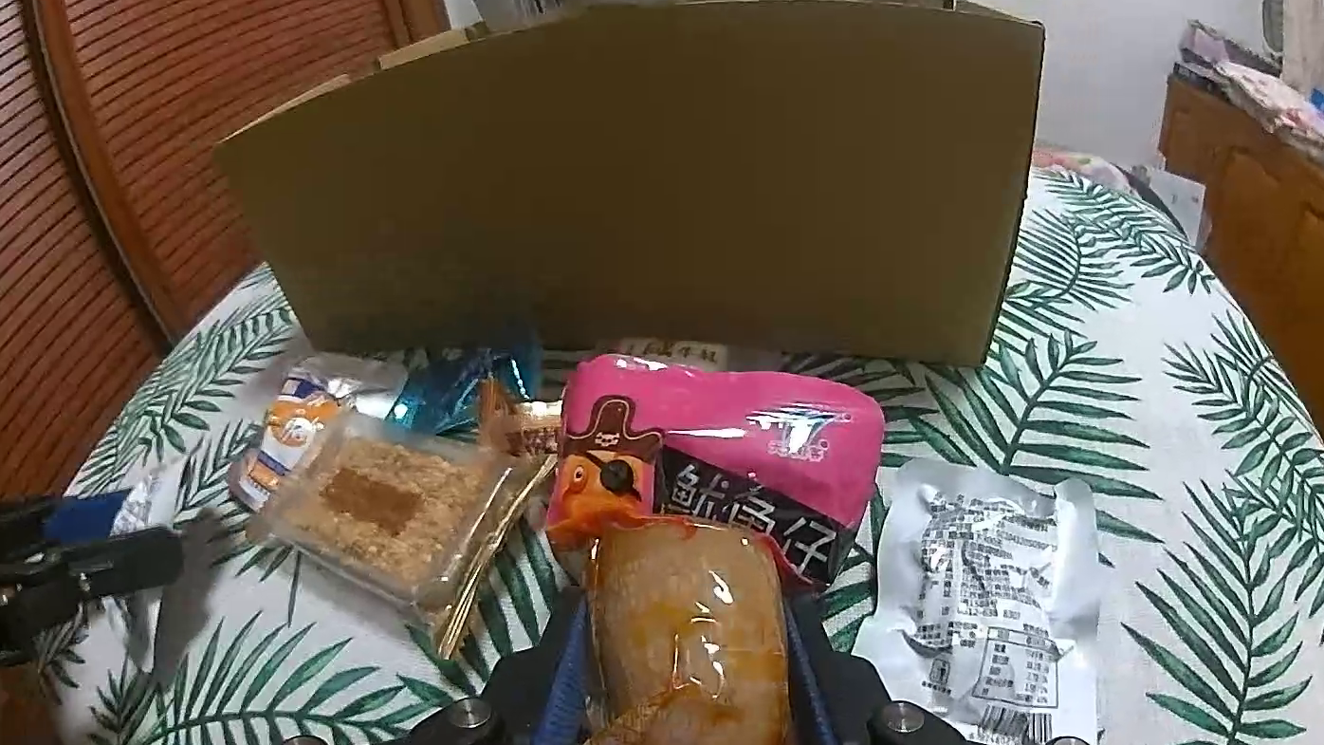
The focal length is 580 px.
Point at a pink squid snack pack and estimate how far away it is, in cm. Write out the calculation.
Location: (780, 456)
Opposite edges: (561, 440), (872, 492)
Size in the image = sqrt((872 - 561)^2 + (492 - 440)^2) = 315 px
Real size ≈ 6.9 cm
Distance = focal length * real size / size in the image = 580 * 6.9 / 315 = 12.7 cm
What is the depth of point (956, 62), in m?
0.116
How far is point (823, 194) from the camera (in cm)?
15.7
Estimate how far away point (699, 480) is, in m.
0.118
